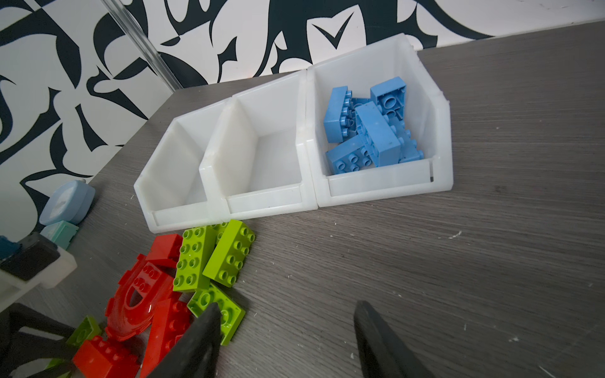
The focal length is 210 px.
Prompt: If the wrist camera were aimed at the blue brick at (x=387, y=93), which way should it pan to aim at the lime green lego at (x=225, y=263), left or right?
Response: Left

Prompt: If the picture were mirrored top-to-bottom, would the lime brick at (x=196, y=248) then sit nearer the bottom edge than the blue brick at (x=387, y=93)?
Response: No

Prompt: Which direction, right or left as seen in the image, should the blue brick at (x=387, y=93) be nudged to get it farther from the lime brick at (x=196, y=248)?
Response: Right

